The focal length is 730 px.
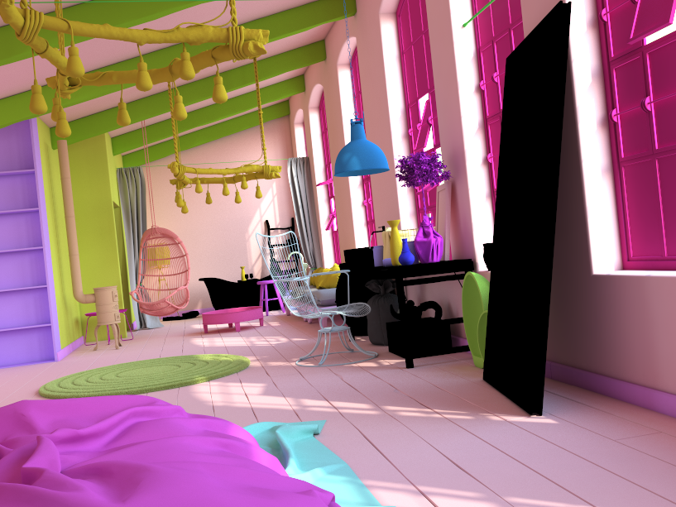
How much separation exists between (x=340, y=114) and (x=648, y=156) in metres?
6.73

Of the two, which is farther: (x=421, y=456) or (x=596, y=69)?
(x=596, y=69)

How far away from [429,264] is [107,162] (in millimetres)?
6930

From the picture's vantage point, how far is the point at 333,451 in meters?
3.65

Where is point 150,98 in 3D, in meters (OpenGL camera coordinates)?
(-2.65, 2.19, -10.37)

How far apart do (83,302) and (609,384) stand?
24.3ft

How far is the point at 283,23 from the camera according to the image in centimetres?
872

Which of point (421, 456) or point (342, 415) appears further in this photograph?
point (342, 415)

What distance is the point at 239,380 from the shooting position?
20.0ft

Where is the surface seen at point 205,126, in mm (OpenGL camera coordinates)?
(-2583, 2487, -14348)

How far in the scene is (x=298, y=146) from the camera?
574 inches

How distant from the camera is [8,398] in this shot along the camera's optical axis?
6469 mm

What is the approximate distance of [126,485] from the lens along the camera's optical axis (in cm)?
212

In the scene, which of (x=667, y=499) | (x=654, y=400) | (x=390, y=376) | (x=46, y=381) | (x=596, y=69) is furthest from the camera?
(x=46, y=381)

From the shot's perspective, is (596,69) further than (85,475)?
Yes

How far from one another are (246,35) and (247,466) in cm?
298

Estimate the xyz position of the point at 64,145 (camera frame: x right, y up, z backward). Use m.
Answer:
(-3.60, 1.43, -9.69)

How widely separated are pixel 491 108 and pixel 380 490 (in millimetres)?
3772

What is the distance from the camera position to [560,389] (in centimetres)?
449

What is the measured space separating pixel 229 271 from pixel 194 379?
8.65 m

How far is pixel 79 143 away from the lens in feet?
36.4

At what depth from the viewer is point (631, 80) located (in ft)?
13.3

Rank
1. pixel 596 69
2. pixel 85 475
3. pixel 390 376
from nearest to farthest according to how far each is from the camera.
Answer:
pixel 85 475 → pixel 596 69 → pixel 390 376
